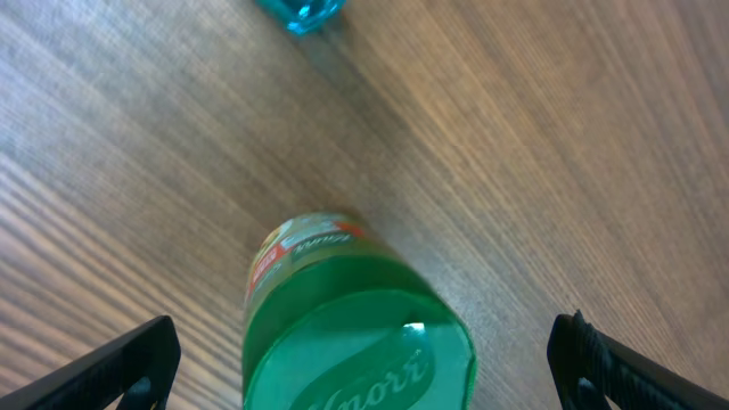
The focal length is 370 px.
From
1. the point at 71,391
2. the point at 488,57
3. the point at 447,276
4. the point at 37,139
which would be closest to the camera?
the point at 71,391

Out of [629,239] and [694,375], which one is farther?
[694,375]

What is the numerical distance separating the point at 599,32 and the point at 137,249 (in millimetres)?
245

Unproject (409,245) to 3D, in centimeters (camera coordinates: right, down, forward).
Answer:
(2.2, 2.0, 18.7)

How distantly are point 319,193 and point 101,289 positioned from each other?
100 millimetres

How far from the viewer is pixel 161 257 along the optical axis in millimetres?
156

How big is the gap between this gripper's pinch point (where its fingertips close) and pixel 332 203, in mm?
85

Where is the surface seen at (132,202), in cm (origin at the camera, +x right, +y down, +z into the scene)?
(-9.4, -0.2, 14.9)

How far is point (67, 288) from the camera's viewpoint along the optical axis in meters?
0.149

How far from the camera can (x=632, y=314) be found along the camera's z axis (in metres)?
0.245

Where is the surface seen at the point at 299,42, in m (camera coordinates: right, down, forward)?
(-0.027, -0.068, 0.152)

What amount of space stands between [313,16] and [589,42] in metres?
0.145

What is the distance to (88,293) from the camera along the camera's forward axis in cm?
15.2

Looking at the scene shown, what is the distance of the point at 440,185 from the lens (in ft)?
0.605

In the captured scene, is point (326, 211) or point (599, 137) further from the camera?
point (599, 137)

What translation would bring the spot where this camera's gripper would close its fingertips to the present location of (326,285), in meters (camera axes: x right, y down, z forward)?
(-0.009, -0.013, 0.001)

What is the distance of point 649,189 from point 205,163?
0.251 meters

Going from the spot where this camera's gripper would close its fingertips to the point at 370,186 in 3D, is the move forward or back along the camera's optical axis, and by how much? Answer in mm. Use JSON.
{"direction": "forward", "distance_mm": 80}

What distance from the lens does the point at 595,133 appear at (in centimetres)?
20.3

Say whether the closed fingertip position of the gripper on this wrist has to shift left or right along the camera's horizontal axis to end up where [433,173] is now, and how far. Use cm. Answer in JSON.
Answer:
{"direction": "right", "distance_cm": 3.5}

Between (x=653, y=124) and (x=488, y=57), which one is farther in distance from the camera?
(x=653, y=124)

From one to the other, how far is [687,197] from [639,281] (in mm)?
62

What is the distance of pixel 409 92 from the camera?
0.170 metres

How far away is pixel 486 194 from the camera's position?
0.193 m

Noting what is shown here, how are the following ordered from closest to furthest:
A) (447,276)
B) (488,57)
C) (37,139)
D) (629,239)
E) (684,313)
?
1. (37,139)
2. (488,57)
3. (447,276)
4. (629,239)
5. (684,313)

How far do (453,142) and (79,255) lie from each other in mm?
171

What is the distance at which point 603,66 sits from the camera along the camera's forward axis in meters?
0.195
